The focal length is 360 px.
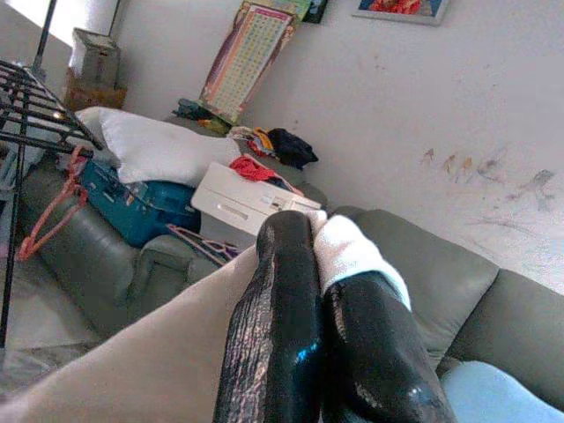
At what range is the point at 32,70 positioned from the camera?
1128mm

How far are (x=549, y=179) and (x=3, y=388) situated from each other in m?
1.886

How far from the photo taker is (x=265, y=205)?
1232mm

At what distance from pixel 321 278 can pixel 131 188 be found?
4.405ft

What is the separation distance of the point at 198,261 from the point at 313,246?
3.535 feet

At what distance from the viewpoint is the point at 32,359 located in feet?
3.707

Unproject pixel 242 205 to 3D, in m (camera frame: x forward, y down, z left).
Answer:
(1.256, -0.021, 0.146)

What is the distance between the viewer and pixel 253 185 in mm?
1262

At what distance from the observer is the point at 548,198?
4.164 ft

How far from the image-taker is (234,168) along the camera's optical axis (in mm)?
1302

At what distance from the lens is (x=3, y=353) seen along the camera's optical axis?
1.099 m

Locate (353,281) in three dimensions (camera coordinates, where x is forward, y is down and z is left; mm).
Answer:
(66, 13, -13)

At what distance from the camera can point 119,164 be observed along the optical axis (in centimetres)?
119.1

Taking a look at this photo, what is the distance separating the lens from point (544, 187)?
4.194 ft

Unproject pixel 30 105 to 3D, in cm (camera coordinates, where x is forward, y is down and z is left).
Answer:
(96.7, -29.2, 69.7)
